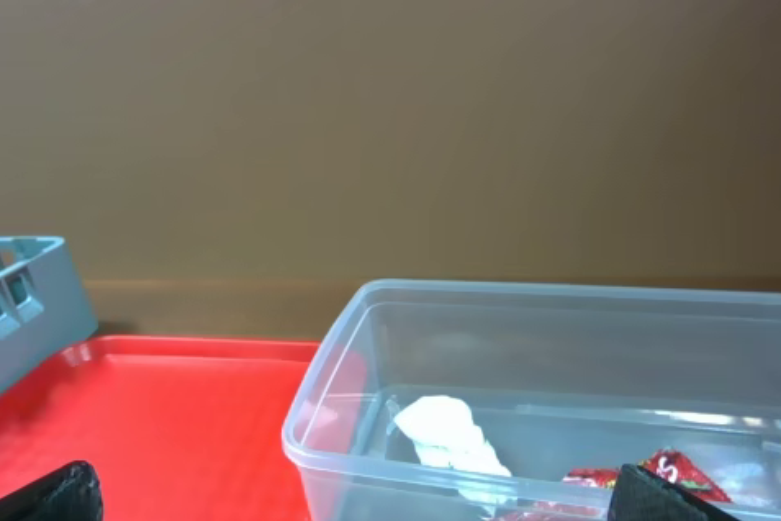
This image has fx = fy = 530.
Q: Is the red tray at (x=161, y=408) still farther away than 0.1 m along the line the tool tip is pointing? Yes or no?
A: Yes
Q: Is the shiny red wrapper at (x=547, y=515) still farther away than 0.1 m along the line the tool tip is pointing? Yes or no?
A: No
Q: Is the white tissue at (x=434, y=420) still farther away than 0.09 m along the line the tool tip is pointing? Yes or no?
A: Yes
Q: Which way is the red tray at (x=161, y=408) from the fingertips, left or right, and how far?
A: Left by 0.159 m
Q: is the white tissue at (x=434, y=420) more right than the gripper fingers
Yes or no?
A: Yes
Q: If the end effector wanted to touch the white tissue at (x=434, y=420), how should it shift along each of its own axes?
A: Right by 0.049 m, down by 0.142 m, forward by 0.202 m
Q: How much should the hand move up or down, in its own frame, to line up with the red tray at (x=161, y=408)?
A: Down by 0.192 m
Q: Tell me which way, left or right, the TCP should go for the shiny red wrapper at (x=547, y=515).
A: Right
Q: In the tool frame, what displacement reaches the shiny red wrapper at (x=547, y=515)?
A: Right by 0.076 m, down by 0.095 m, forward by 0.083 m
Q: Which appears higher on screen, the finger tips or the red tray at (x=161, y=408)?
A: The red tray at (x=161, y=408)
